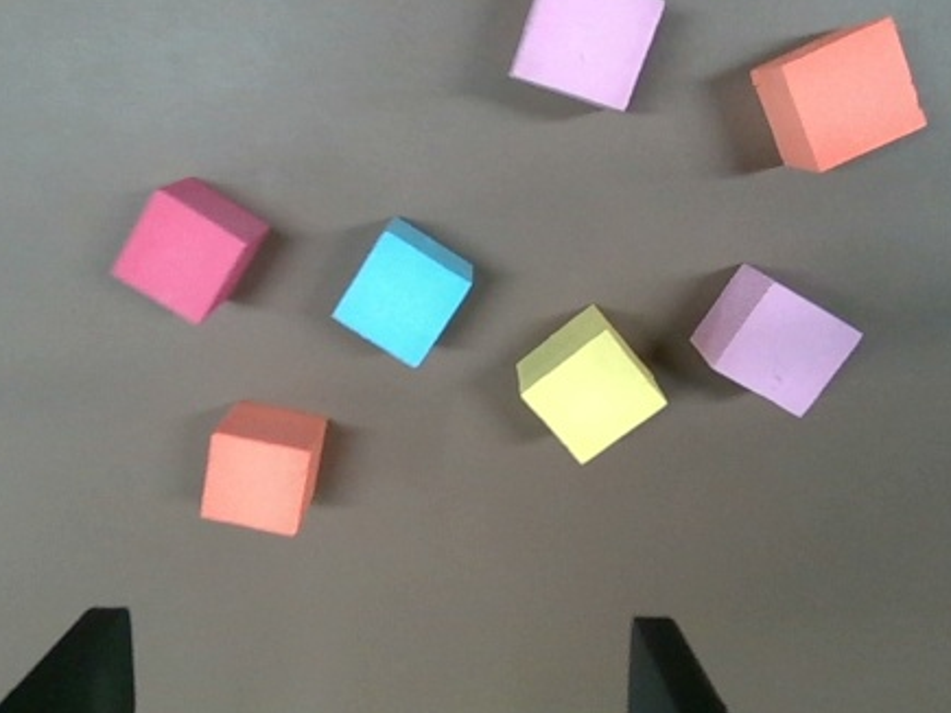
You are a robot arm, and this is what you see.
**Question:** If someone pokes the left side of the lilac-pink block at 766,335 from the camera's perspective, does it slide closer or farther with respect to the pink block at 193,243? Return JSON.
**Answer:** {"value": "farther"}

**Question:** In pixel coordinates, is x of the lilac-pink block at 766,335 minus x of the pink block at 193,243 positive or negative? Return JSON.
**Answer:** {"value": "positive"}

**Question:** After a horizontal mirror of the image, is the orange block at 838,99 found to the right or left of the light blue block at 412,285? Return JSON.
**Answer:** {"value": "left"}

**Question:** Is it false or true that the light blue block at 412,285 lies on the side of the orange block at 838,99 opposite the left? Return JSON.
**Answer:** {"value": "false"}

